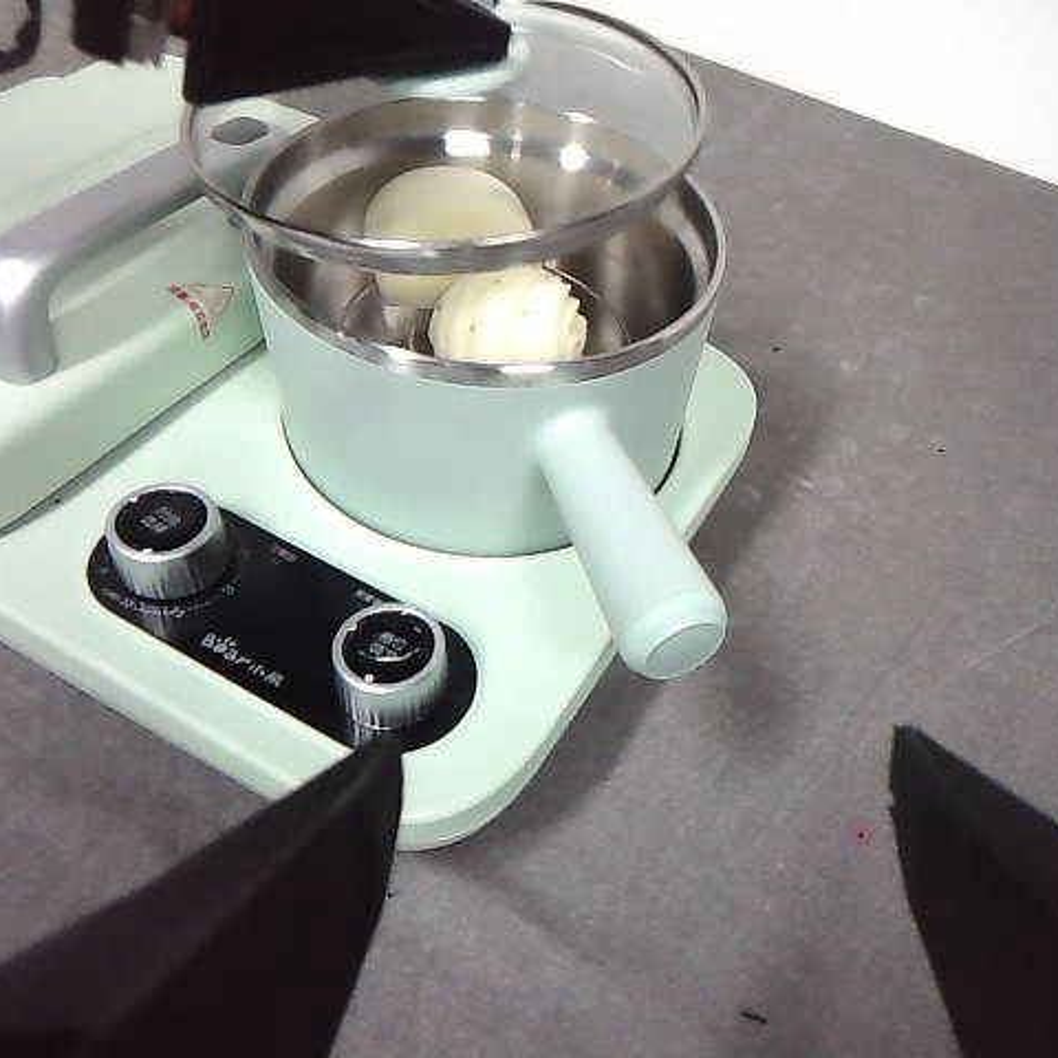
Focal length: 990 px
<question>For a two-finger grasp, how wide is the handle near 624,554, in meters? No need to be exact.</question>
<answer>Around 0.03 meters.</answer>
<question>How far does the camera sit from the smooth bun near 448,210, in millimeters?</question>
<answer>Around 355 millimeters.</answer>
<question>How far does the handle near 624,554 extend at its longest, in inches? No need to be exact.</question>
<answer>Around 3 inches.</answer>
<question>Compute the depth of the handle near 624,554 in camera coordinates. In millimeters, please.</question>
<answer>Around 271 millimeters.</answer>
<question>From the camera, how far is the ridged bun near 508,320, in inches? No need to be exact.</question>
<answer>Around 13 inches.</answer>
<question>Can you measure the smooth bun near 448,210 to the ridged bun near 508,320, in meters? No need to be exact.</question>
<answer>Around 0.06 meters.</answer>
